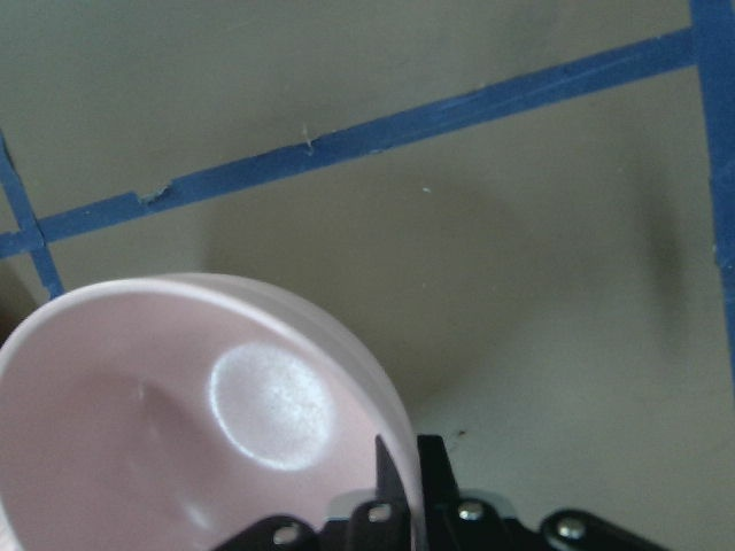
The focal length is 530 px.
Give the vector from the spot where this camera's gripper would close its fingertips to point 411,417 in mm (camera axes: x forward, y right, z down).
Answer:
(34, 3, -7)

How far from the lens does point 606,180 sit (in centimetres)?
15.6

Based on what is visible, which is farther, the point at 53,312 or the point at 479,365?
the point at 479,365

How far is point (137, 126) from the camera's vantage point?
0.616 feet

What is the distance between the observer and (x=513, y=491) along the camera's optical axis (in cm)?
14.2

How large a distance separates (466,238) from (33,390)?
0.450 ft

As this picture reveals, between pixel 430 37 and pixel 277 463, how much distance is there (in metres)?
0.153

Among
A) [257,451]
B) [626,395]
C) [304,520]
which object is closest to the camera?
[304,520]

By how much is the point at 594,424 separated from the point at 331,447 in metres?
0.089

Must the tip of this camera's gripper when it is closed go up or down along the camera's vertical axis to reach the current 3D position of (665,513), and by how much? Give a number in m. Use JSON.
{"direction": "down", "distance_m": 0.023}

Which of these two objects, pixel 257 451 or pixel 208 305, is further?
pixel 257 451

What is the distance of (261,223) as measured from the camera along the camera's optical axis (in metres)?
0.186

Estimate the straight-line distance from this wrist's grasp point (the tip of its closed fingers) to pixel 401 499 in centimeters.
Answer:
4.6

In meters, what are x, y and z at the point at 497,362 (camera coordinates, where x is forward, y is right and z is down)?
(0.180, 0.043, 0.029)

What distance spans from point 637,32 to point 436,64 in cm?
5.5

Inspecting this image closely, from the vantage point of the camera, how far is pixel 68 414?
16.6cm

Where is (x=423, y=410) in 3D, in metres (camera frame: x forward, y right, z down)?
(0.192, 0.019, 0.048)

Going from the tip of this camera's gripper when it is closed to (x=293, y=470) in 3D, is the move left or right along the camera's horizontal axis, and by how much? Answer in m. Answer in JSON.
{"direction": "left", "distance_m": 0.040}

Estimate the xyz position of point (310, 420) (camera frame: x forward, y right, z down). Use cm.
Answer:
(18.7, -2.0, 5.0)

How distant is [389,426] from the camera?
13.0cm

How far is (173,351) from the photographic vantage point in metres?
0.179

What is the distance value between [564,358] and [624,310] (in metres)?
0.024

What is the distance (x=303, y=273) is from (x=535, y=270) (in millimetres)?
78

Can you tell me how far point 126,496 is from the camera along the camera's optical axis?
180mm

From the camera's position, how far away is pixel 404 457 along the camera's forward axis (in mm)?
126

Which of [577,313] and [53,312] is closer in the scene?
[53,312]

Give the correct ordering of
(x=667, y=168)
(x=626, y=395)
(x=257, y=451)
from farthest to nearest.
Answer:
1. (x=257, y=451)
2. (x=626, y=395)
3. (x=667, y=168)
